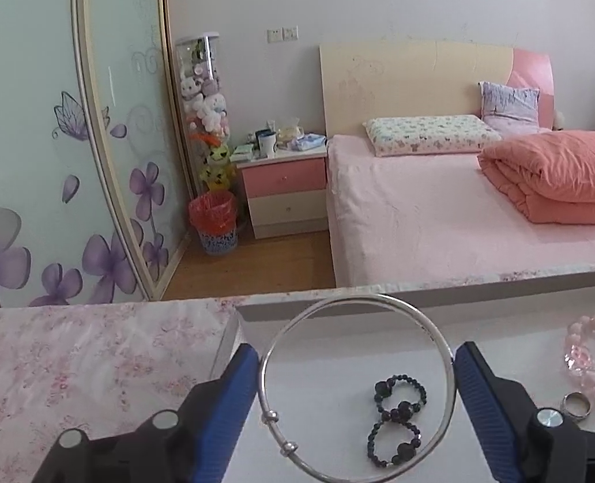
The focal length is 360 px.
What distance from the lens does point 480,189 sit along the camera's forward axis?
3.891ft

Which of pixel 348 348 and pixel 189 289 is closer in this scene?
pixel 348 348

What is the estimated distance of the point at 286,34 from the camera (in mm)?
1787

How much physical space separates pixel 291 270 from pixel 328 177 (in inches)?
18.84

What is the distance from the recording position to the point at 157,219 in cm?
171.9

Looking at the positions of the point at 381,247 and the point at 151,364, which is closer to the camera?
the point at 151,364

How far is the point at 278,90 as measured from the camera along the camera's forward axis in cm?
194.4

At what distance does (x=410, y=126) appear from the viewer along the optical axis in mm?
1672

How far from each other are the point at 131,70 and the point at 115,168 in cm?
51.8

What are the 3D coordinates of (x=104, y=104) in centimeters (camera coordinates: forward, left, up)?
(124.6, 82.7, 57.1)

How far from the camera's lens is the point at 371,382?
0.208 m

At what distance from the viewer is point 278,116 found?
2016 millimetres

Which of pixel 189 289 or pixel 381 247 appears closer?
pixel 381 247

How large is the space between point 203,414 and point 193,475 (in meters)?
0.018

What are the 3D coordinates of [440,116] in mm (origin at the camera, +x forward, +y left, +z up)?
(1873, -811, 750)

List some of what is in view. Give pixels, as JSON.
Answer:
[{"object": "silver ring", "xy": [576, 406]}, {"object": "pale pink bead bracelet", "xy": [585, 364]}, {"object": "silver bangle", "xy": [357, 390]}]

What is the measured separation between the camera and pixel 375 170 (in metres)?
1.448

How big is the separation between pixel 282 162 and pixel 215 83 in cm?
59.5
